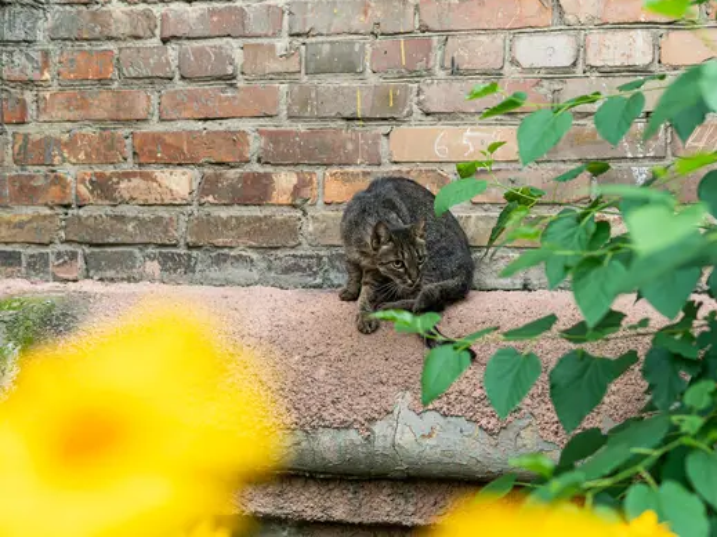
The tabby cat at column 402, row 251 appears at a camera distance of 9 ft.
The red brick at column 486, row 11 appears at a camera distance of 9 ft.
